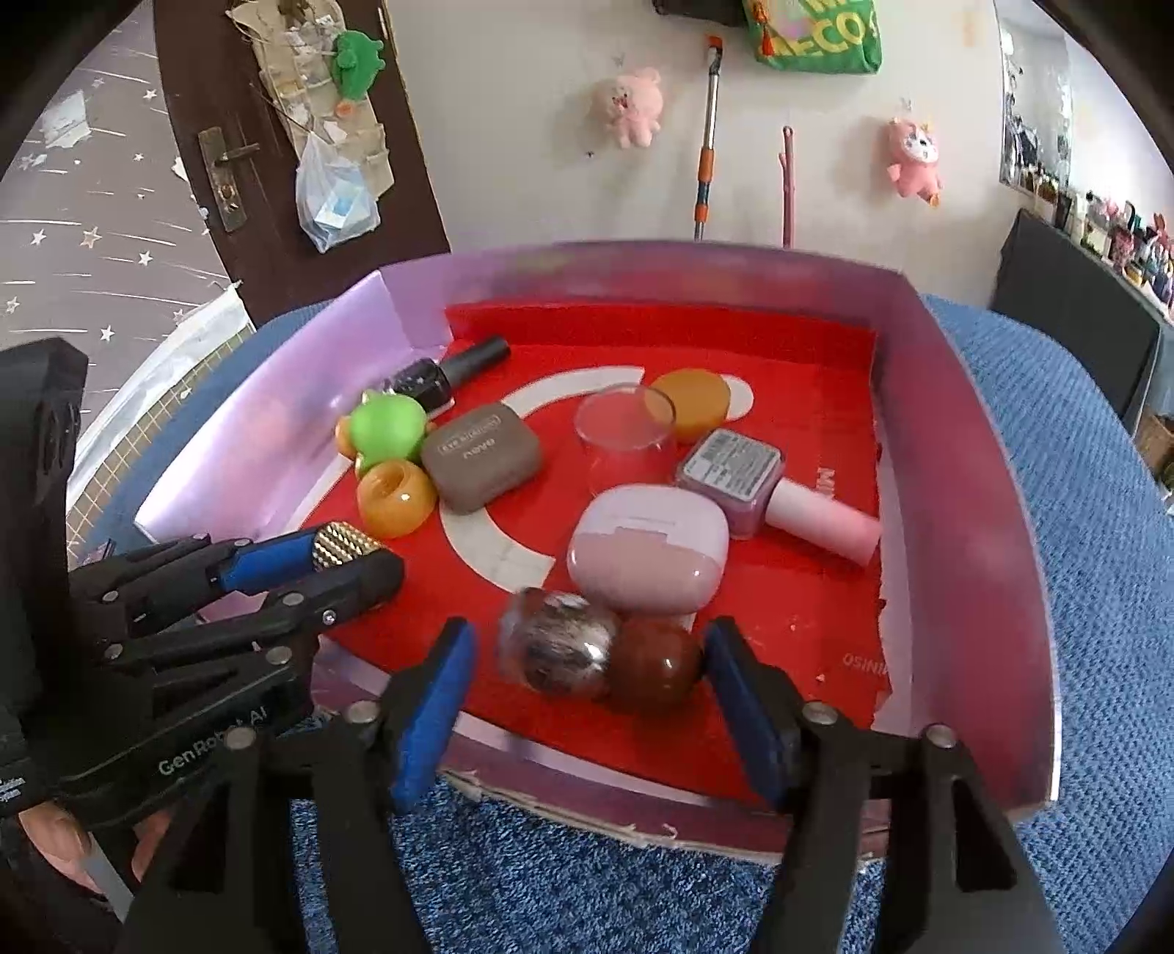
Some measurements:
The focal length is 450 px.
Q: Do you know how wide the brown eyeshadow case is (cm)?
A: Best guess: 4.7 cm.
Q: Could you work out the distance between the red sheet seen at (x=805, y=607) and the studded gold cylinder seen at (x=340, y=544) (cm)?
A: About 16.9 cm apart.
